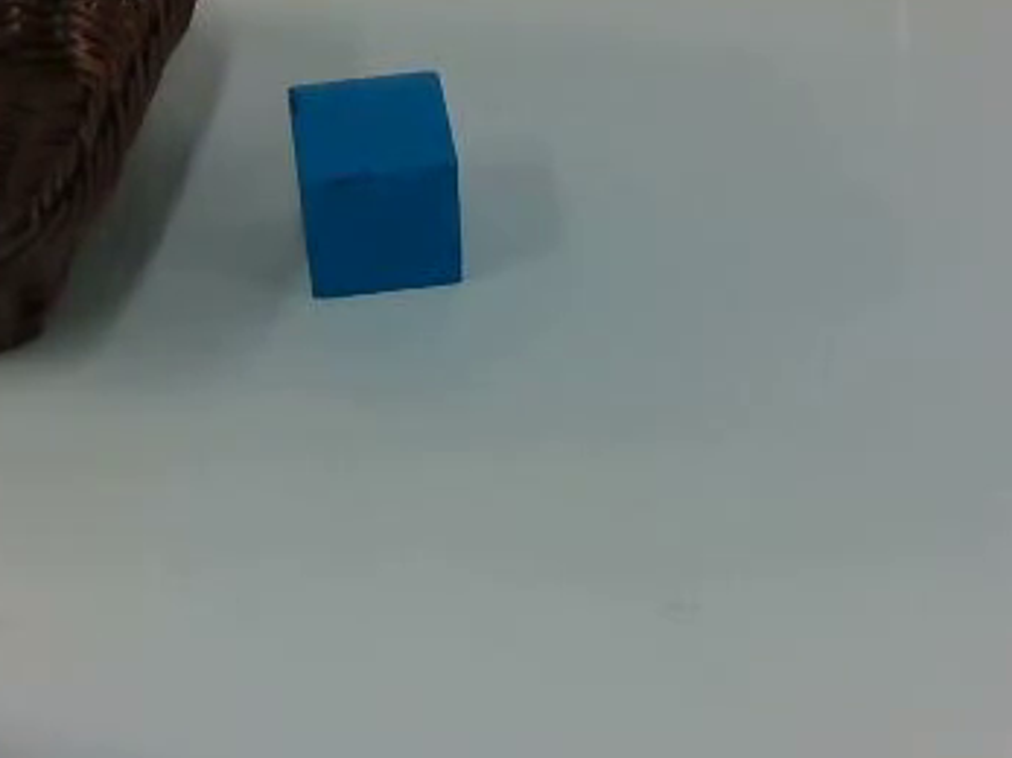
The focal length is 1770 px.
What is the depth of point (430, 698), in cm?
47.5
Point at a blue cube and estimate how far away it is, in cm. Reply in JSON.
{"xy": [380, 182], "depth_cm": 54.8}
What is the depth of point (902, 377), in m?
0.546
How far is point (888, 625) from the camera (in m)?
0.485
